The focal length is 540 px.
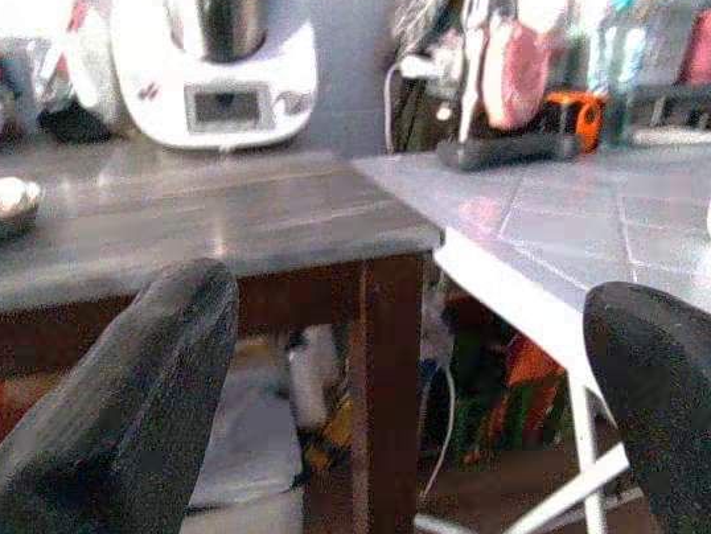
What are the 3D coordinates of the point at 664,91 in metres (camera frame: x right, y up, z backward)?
(0.547, 0.311, -0.919)

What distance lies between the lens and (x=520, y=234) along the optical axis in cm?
47.6

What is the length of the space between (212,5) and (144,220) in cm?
38.4

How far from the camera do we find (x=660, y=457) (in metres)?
0.08

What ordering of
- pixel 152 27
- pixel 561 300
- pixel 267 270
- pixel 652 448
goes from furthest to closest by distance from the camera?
pixel 152 27 → pixel 267 270 → pixel 561 300 → pixel 652 448

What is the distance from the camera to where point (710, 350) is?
7.0 centimetres

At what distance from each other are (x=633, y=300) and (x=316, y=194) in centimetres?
52.8

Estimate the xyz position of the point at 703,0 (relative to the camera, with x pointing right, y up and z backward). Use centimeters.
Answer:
(62.8, 48.1, -92.9)

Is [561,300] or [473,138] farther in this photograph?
[473,138]

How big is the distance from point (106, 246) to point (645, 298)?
0.47m

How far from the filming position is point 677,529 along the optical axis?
73 millimetres

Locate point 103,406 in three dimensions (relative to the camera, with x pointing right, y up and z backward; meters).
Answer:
(-0.028, -0.016, -0.062)

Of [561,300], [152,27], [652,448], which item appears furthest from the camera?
[152,27]

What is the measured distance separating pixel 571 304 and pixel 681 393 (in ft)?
0.96

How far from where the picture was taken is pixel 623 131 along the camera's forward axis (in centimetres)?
84.6

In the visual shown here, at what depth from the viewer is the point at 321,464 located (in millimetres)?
1068

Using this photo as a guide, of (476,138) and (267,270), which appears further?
(476,138)

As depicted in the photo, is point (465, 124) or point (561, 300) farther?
point (465, 124)

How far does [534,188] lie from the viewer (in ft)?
2.03

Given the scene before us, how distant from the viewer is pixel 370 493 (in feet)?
2.08

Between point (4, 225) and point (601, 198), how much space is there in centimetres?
58.0

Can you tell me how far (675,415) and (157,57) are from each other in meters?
0.86

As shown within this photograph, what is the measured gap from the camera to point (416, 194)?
611mm
